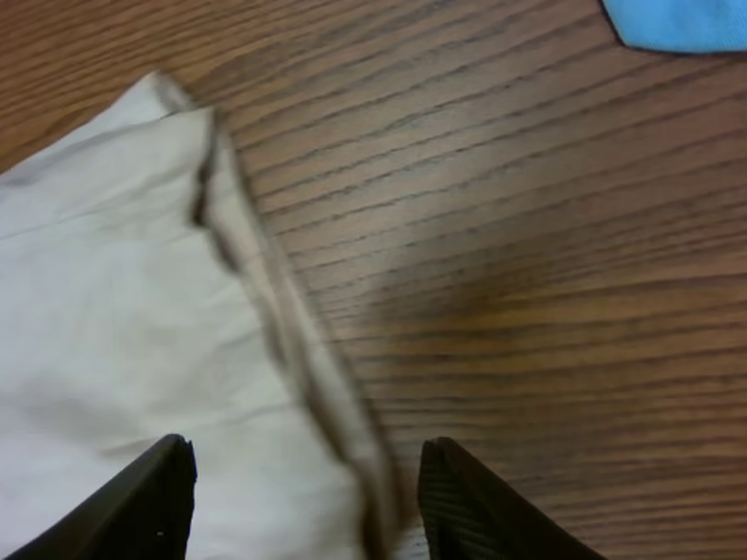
fingertips → the light blue shirt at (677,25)	0.19 m.
